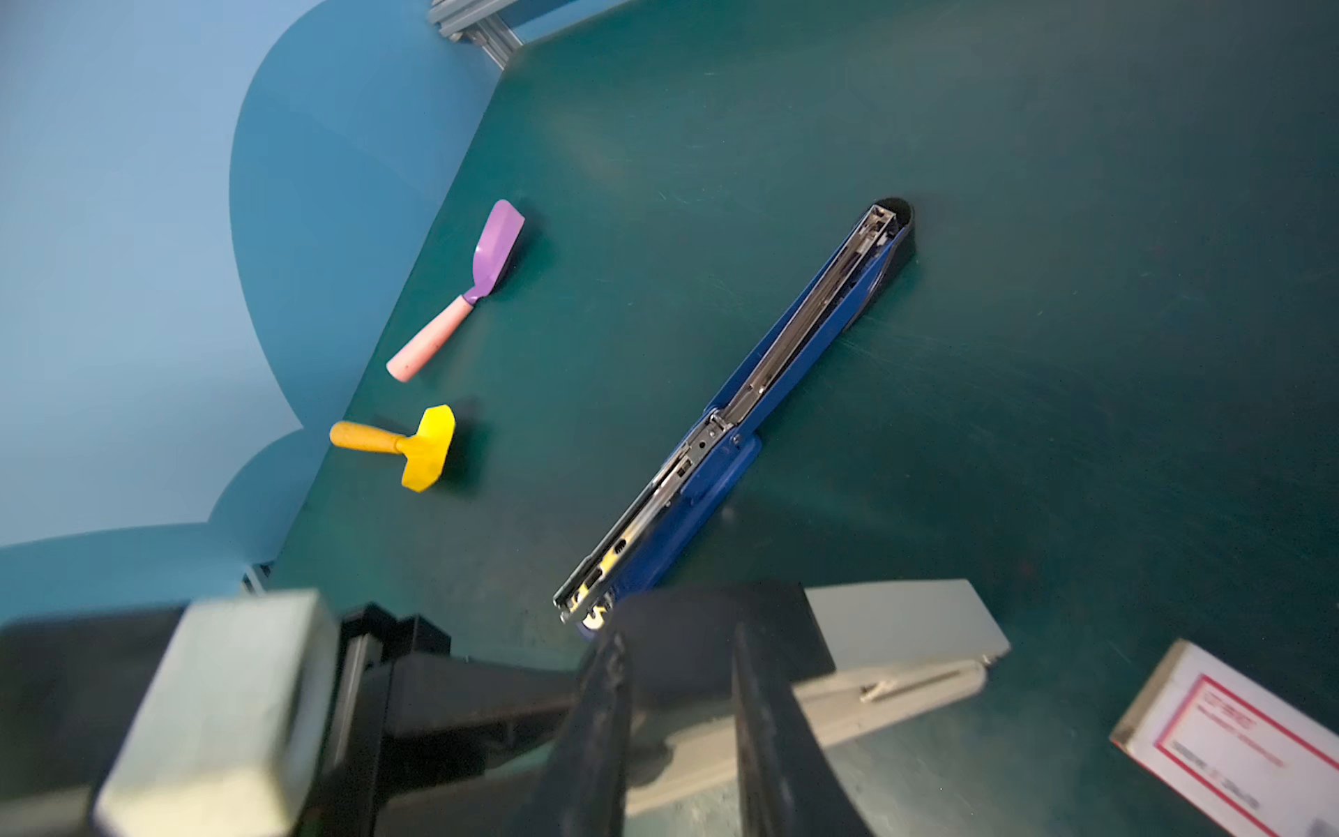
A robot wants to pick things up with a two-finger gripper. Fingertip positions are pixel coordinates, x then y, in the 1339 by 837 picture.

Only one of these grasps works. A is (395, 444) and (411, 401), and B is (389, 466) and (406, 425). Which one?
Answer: B

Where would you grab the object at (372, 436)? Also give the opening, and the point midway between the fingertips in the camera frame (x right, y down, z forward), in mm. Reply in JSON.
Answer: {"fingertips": [[397, 469], [412, 423]], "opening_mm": 43, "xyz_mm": [-267, 60, 465]}

